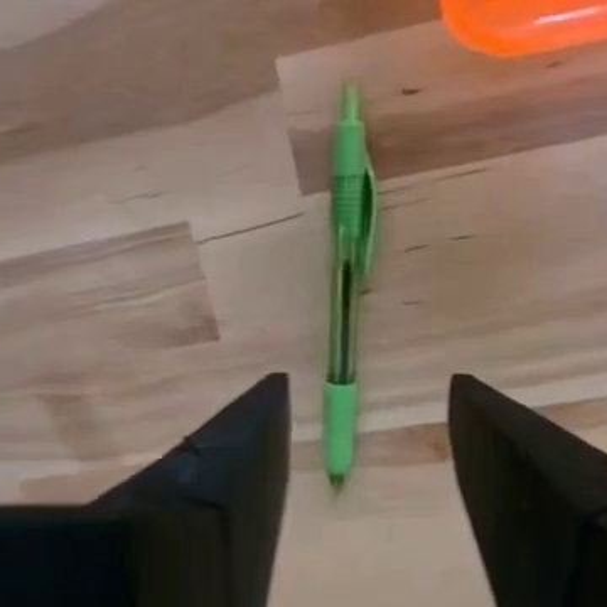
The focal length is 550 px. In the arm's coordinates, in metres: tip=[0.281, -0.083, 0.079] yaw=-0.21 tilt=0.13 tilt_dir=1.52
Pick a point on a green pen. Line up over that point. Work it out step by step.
Green pen: at (346, 295)
Going straight down, the gripper lands at: (362, 312)
Offset right in the image ≈ -0.005 m
Offset up in the image ≈ 0.006 m
Image right, in the arm's axes = (cos(yaw), sin(yaw)) = (cos(-0.21), sin(-0.21)) = (0.978, -0.208)
Image up, in the arm's axes = (-sin(yaw), cos(yaw)) = (0.208, 0.978)
Move = offset right × image right + offset up × image up = -0.005 × (0.978, -0.208) + 0.006 × (0.208, 0.978) = (-0.004, 0.007) m
New position = tip + move = (0.281, -0.083) + (-0.004, 0.007) = (0.277, -0.076) m
Length of the move = √((-0.004)² + 0.007²) = 0.008 m
Lined up already (within 0.02 m)? 0.008 < 0.02, so yes
